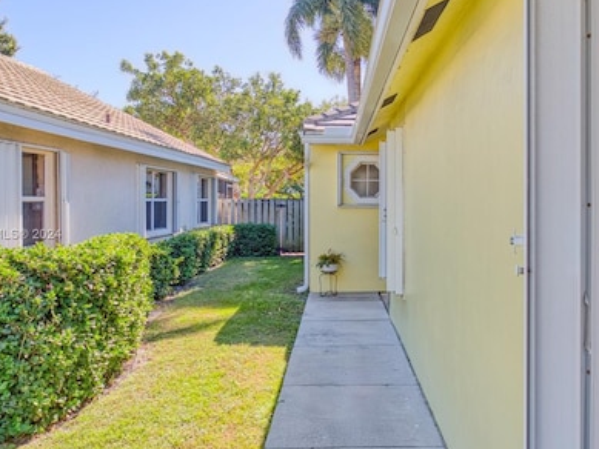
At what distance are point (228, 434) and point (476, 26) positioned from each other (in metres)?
3.35

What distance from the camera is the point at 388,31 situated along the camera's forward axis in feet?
11.0

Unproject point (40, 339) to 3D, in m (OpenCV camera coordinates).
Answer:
(-1.96, 0.89, 3.94)

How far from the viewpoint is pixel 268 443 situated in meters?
3.59

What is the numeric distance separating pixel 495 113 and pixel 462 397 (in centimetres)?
178

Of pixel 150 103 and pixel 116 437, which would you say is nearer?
pixel 116 437

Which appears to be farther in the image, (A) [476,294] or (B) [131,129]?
(B) [131,129]

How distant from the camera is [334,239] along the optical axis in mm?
9150

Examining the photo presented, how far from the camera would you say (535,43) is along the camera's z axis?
1421mm

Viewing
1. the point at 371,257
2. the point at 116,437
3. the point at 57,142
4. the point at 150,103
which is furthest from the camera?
the point at 150,103

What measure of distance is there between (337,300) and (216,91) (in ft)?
61.8

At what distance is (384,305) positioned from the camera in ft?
27.3

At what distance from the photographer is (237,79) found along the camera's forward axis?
25014 millimetres

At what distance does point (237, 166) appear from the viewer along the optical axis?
95.6 feet

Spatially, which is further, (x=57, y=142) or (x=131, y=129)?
(x=131, y=129)

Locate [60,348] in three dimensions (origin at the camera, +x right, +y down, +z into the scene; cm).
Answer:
(-187, 99, 406)

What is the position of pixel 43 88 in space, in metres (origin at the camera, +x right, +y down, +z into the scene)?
(-4.29, -2.32, 8.84)

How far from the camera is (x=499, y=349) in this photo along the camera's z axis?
2.18 m

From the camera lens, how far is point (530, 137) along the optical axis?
1425 mm

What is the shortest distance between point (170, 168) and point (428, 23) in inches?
379

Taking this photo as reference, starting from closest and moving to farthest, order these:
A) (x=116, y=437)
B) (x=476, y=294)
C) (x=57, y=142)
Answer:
(x=476, y=294) → (x=116, y=437) → (x=57, y=142)

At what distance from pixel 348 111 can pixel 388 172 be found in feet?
13.7

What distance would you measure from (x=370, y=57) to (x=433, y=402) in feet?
9.91
